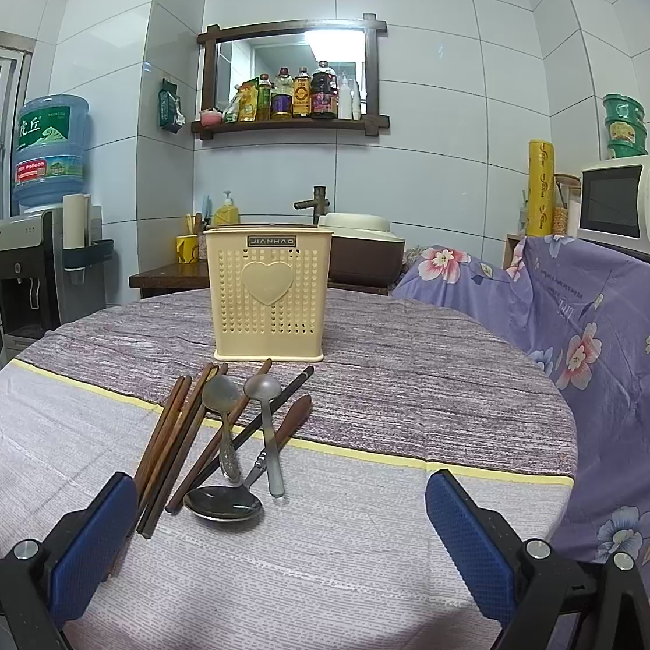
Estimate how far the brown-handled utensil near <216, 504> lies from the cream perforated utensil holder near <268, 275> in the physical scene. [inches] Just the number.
10.3

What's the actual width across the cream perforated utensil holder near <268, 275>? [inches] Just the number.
5.2

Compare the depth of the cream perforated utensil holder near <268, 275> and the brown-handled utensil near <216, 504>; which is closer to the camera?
brown-handled utensil

